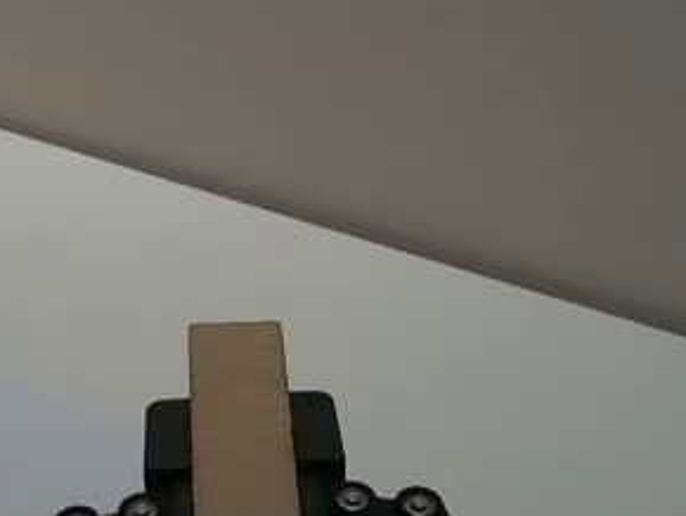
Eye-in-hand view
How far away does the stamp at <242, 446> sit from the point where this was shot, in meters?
0.152
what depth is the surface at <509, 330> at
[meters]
0.383
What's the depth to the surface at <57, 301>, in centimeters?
37.0
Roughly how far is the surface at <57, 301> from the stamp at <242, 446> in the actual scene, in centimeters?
24.0
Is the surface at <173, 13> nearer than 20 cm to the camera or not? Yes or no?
no
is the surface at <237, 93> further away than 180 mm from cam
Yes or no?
yes
